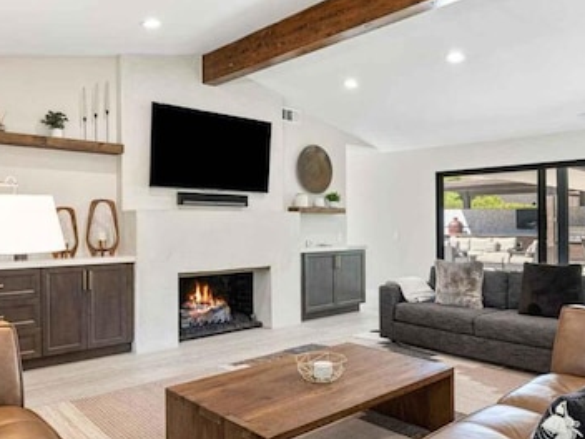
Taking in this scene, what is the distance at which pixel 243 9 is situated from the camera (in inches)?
161

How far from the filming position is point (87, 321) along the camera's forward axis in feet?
15.2

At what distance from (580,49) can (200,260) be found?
155 inches

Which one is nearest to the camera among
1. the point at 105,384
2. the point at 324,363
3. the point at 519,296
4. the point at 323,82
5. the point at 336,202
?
the point at 324,363

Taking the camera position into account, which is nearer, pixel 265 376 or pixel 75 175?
pixel 265 376

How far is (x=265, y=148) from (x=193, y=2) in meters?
2.35

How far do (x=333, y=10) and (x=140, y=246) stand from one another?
2.71m

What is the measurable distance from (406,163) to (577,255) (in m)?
2.60

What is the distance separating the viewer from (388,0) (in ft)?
11.6

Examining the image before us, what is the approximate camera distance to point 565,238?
638 cm

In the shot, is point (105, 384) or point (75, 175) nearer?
point (105, 384)

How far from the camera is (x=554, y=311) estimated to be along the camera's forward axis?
14.1 feet

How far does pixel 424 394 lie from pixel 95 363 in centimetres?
292

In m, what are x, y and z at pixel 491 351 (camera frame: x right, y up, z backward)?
(1.63, -1.08, -4.36)

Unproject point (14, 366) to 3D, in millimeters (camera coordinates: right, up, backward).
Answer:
(-1234, -652, -2382)

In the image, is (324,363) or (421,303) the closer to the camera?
(324,363)

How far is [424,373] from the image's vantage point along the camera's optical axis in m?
2.87

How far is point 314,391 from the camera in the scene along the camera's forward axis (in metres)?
2.57

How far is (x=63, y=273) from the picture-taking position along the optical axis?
4.51 meters

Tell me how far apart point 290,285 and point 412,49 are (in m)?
2.90

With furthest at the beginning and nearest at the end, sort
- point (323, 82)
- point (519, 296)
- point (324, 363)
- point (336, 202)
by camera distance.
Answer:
1. point (336, 202)
2. point (323, 82)
3. point (519, 296)
4. point (324, 363)

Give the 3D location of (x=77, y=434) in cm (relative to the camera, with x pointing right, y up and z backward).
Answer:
(-124, -124, -308)

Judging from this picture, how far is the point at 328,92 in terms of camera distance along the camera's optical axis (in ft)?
20.2
